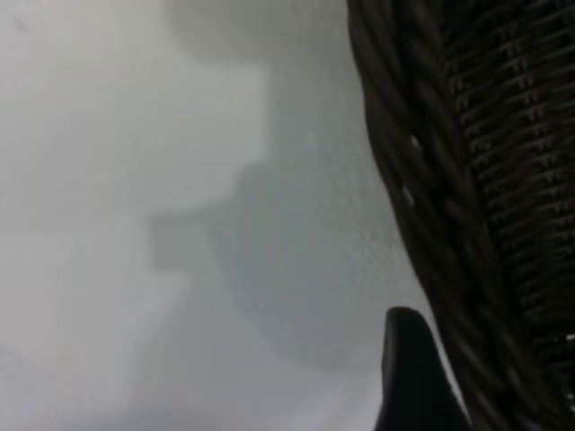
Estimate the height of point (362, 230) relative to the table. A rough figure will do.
Point (362, 230) is 0 cm above the table.
